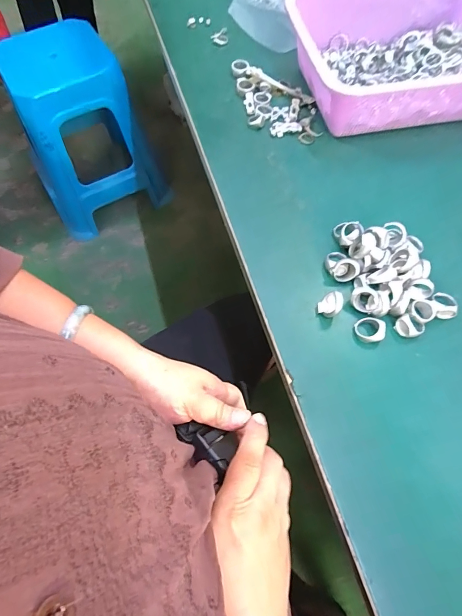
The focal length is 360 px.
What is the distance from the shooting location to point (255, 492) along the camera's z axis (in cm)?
23.9

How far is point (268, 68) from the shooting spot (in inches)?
21.81

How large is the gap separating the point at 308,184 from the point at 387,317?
0.631 ft

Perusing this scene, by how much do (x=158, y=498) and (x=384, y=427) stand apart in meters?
0.23

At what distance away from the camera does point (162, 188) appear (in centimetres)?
132.8

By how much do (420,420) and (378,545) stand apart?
0.11 metres

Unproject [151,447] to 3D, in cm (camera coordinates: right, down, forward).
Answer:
(-3.9, 6.9, 16.9)

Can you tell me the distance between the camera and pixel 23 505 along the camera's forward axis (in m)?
0.12

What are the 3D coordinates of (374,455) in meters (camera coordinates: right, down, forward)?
(0.124, 0.130, 0.304)

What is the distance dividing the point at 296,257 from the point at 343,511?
0.25m

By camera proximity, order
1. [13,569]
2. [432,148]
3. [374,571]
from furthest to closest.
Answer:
[432,148] > [374,571] > [13,569]

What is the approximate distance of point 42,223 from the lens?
1341mm

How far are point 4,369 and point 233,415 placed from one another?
0.18 meters

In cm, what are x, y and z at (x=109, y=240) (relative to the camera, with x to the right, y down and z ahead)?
(-44.0, -23.6, 128.3)

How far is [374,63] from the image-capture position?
0.52 meters

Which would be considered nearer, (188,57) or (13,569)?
(13,569)

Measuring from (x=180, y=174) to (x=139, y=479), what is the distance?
130.7 cm

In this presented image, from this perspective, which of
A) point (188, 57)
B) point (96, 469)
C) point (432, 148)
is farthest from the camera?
point (188, 57)

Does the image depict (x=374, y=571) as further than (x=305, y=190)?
No

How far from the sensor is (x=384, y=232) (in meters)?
0.37

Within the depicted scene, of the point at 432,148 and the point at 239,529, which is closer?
the point at 239,529

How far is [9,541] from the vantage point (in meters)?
0.11

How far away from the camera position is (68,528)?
0.401ft
